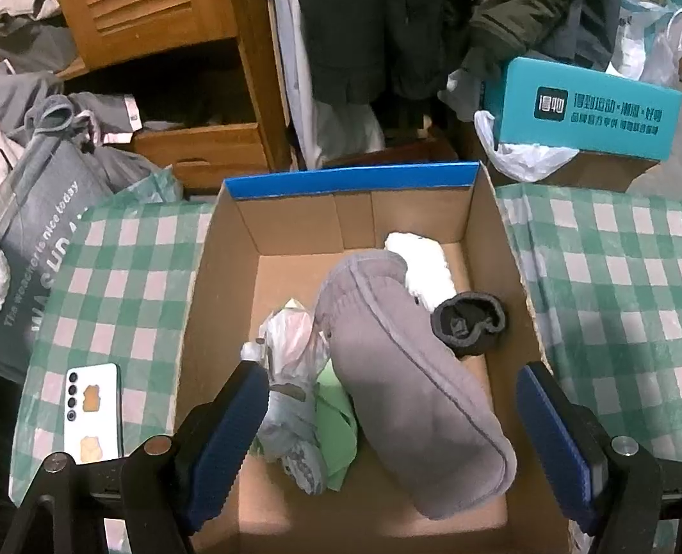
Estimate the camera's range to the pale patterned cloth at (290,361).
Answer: 27.9 cm
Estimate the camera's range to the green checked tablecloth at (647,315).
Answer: 32.4 cm
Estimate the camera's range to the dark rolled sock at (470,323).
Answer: 27.8 cm
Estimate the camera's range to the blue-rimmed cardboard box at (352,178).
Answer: 31.9 cm
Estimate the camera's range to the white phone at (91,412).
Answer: 33.2 cm
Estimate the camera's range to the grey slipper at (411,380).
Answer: 25.9 cm
